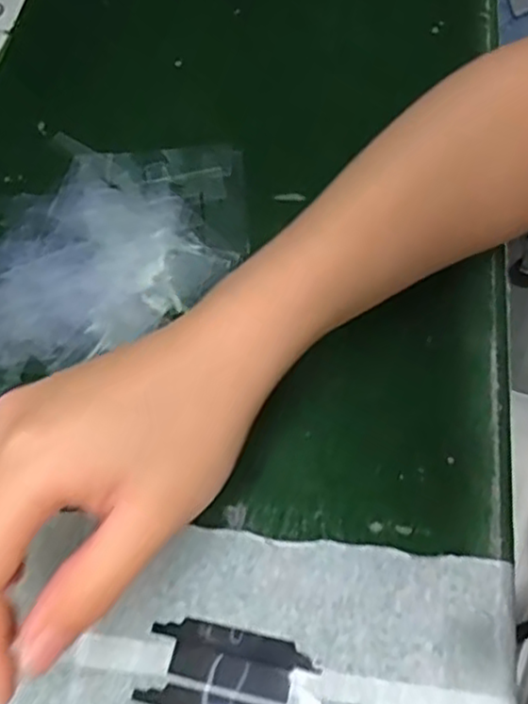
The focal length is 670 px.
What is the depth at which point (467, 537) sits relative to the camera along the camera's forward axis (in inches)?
10.36

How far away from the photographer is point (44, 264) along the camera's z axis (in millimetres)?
333

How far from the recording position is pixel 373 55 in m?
0.368

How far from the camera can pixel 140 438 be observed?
20.3cm

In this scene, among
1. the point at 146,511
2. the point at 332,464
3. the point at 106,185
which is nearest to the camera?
the point at 146,511

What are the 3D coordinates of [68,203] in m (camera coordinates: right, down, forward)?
(-0.100, -0.077, 0.348)

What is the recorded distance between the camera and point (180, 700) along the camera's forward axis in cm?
25.5

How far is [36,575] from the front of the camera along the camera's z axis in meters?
0.252

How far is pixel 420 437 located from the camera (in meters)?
0.281

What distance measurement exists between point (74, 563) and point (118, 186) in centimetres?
20.4

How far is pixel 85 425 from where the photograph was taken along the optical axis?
0.198 meters

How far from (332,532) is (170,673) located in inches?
2.92

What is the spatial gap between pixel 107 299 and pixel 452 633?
0.201 meters

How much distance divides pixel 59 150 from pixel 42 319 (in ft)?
0.333

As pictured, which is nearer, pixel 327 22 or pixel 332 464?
pixel 332 464

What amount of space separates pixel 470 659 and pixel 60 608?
0.140m

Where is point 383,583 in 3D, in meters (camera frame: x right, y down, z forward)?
(0.045, 0.085, 0.261)

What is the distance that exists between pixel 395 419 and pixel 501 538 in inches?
2.36

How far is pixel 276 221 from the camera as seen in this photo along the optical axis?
329mm

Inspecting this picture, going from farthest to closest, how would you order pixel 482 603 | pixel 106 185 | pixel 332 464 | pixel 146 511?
pixel 106 185, pixel 332 464, pixel 482 603, pixel 146 511

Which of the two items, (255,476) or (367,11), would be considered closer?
(255,476)

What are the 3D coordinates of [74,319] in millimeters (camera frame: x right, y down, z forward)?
(-86, -16, 319)
